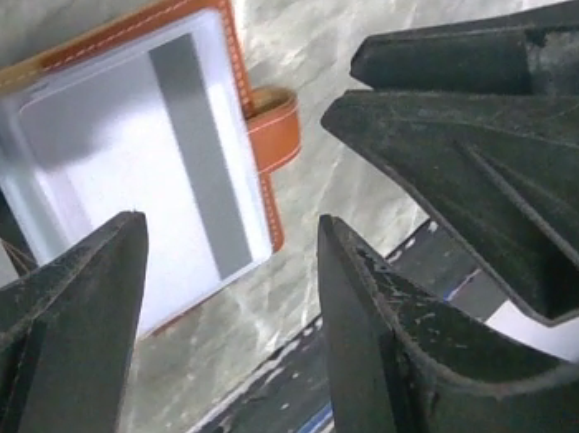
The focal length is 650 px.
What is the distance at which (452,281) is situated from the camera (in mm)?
376

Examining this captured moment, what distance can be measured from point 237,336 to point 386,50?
13.3cm

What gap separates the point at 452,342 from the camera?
0.081m

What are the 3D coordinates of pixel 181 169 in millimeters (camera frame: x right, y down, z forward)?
(-31, -14, 185)

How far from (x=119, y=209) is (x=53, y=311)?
90mm

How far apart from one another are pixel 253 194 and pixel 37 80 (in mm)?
80

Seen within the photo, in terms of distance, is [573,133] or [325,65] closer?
[573,133]

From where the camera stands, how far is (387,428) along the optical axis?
84 mm

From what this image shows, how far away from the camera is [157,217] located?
18.7 centimetres

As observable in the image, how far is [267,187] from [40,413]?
14.7 cm

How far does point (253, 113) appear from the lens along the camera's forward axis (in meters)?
0.200

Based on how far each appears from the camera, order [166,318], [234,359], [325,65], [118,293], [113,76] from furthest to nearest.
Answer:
[234,359] → [325,65] → [166,318] → [113,76] → [118,293]

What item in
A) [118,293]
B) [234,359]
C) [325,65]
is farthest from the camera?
[234,359]

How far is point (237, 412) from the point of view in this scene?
282 millimetres

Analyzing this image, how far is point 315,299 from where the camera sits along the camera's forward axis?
0.289m

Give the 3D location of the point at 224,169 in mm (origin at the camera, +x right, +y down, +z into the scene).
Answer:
(-20, -14, 195)

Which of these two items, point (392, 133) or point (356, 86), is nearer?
point (392, 133)

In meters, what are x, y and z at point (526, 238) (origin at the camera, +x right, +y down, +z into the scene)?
(0.062, 0.005, 0.175)

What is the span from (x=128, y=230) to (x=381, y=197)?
17.6 cm

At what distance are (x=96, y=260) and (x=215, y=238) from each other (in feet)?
0.307

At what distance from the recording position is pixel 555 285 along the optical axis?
176 mm

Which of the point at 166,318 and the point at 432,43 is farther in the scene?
the point at 166,318

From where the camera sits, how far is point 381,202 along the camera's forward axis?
29.4cm
